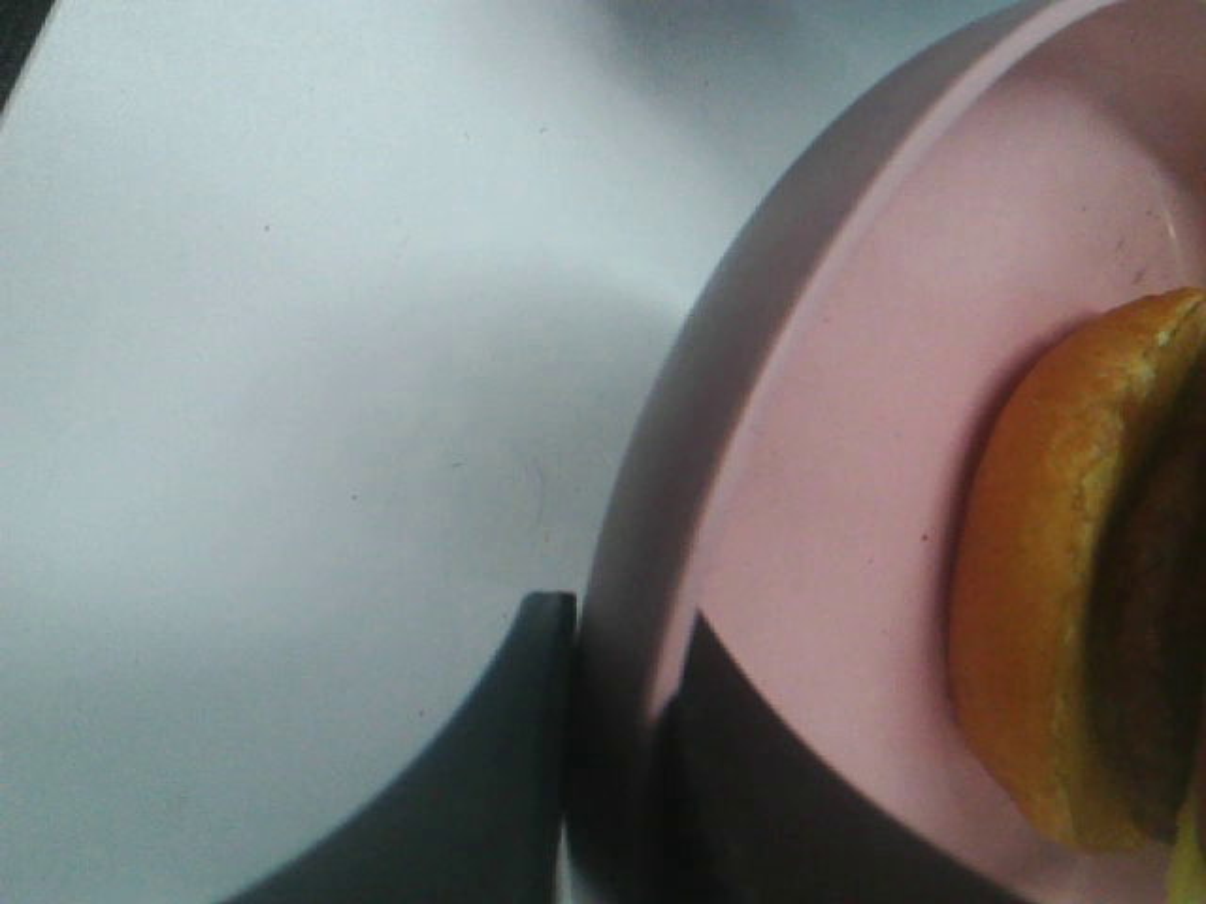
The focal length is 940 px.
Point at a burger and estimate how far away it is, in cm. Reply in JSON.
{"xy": [1075, 605], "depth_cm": 14.9}
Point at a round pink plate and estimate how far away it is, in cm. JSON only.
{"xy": [830, 471], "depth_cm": 14.8}
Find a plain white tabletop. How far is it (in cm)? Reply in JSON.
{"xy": [283, 375], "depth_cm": 24.5}
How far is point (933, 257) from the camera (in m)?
0.149
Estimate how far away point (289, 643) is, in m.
0.254
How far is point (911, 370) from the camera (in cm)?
15.4
